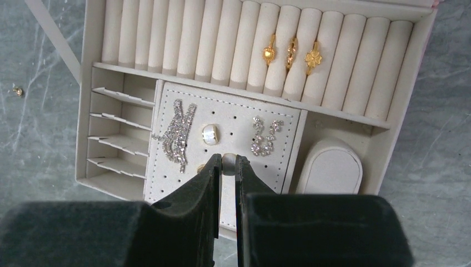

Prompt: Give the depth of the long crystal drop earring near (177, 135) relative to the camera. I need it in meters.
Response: about 0.179m

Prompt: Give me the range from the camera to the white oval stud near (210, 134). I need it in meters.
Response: about 0.171m

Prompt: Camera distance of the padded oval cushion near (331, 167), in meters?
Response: about 0.147m

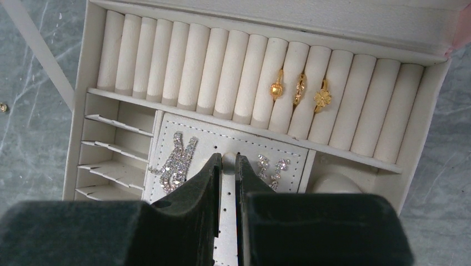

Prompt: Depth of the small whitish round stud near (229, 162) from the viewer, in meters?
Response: about 0.158m

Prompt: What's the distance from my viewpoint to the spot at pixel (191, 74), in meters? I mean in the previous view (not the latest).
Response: about 0.180m

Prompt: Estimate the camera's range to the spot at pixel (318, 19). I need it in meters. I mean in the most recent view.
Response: about 0.135m

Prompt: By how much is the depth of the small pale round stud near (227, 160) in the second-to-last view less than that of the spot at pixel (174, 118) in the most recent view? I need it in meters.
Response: 0.025m

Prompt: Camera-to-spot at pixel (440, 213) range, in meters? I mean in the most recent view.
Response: about 0.202m

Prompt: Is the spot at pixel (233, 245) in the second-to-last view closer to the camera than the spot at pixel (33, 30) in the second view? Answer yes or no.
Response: no

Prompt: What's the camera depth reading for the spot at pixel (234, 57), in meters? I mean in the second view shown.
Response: about 0.162m

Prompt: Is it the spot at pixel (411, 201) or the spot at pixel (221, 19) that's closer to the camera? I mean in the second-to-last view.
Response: the spot at pixel (221, 19)

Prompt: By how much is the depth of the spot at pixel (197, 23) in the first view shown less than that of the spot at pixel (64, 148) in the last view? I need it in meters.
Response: 0.116m

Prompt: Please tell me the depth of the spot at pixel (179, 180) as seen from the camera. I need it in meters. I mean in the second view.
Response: about 0.168m

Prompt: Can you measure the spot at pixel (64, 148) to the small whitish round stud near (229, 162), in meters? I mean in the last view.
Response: about 0.245m

